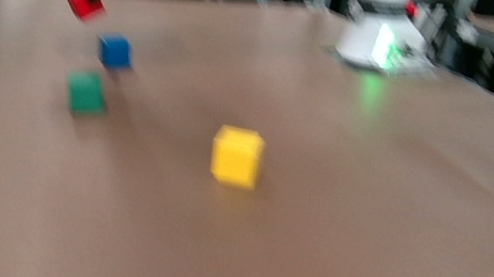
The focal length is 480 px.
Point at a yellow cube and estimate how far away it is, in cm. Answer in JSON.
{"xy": [239, 147], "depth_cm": 58.6}
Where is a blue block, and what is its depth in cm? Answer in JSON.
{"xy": [113, 46], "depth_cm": 93.8}
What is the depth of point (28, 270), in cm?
43.7
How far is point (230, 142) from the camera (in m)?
0.59
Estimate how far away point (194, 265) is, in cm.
46.4
